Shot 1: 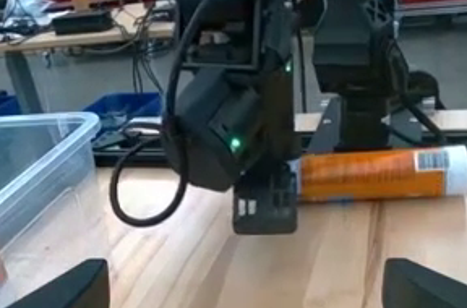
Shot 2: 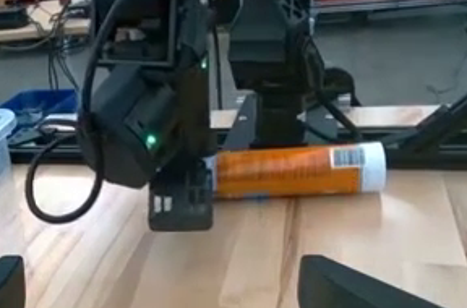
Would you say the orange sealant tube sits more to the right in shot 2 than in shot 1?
no
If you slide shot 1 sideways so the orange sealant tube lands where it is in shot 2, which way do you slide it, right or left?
left
